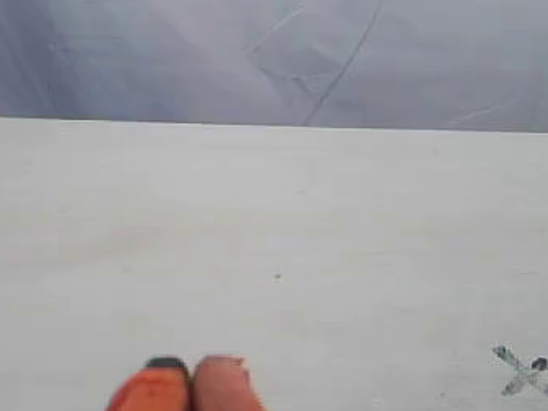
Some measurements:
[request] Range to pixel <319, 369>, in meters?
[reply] 0.412 meters
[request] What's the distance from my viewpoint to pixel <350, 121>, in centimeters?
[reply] 86.9 centimeters
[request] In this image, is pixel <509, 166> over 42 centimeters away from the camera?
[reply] Yes
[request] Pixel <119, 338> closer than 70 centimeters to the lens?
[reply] Yes
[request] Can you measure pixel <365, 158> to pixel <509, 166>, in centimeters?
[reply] 11.4 centimeters
